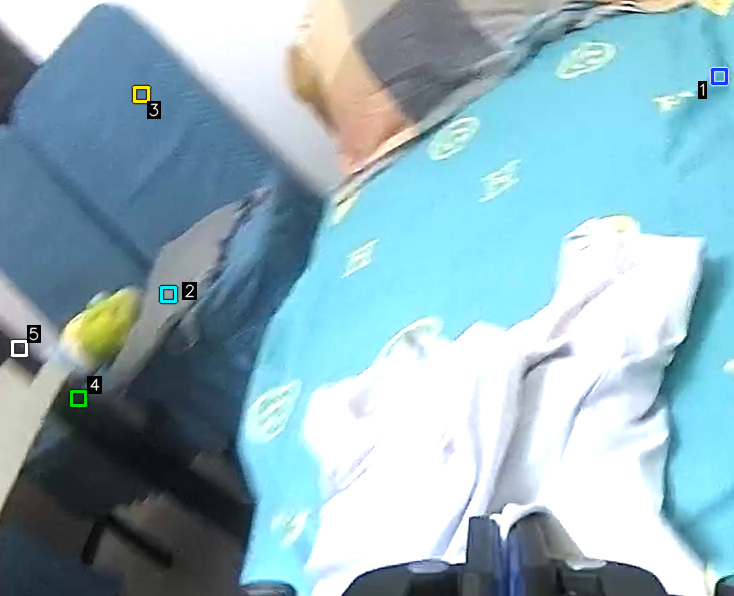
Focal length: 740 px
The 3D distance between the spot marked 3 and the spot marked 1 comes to 113.7 cm.
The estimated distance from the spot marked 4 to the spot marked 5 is 11.1 cm.
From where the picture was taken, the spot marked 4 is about 98.3 cm away.
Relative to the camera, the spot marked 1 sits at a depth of 64.8 cm.
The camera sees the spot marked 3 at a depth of 142.7 cm.
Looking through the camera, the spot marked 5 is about 93.9 cm away.
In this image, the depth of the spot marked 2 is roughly 130.7 cm.
